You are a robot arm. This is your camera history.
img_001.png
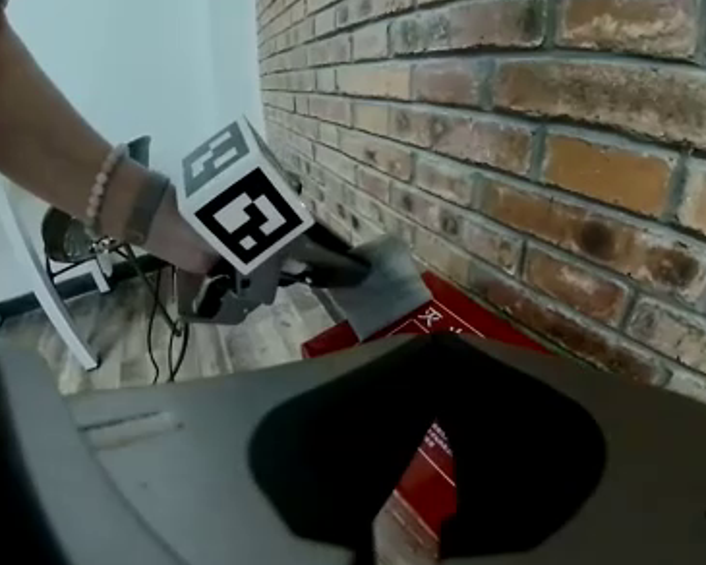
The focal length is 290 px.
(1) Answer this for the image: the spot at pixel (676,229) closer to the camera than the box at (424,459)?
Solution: Yes.
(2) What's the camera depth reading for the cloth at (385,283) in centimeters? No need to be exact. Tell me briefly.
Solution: 33 centimetres.
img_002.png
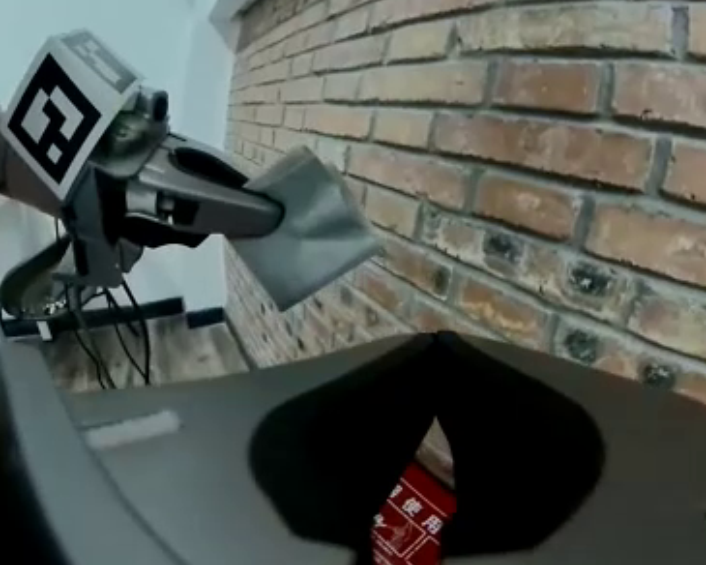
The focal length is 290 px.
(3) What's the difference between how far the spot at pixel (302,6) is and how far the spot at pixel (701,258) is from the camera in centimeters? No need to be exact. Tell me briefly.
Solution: Roughly 40 centimetres.
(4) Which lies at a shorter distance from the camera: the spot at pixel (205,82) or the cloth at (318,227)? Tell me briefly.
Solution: Should be the cloth at (318,227).
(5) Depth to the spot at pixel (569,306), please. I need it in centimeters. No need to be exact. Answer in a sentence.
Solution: I'd estimate 23 centimetres.
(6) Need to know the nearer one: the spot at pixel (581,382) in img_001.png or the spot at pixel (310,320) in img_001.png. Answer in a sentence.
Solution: The closer one is the spot at pixel (581,382) in img_001.png.
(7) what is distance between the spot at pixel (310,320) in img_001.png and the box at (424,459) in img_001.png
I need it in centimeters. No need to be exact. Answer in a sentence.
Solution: It's about 93 centimetres.
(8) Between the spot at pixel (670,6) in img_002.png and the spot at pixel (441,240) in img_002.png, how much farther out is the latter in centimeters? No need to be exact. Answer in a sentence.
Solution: Depth difference is 27 centimetres.
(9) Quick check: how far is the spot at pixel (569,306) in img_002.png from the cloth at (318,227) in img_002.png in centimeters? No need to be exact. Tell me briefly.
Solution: Roughly 24 centimetres.
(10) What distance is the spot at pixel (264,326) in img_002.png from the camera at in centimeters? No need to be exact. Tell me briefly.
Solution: About 106 centimetres from the camera.
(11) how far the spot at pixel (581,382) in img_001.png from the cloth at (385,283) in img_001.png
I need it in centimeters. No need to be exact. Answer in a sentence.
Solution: The distance is about 27 centimetres.
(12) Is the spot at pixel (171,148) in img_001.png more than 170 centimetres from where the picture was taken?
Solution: No.
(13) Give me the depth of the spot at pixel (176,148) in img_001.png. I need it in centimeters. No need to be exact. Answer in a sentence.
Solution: The spot at pixel (176,148) in img_001.png sits about 119 centimetres away.
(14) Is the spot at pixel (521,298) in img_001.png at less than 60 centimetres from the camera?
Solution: Yes.
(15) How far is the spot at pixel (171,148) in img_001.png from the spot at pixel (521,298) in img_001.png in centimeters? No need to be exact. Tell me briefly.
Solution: Estimated: 146 centimetres.
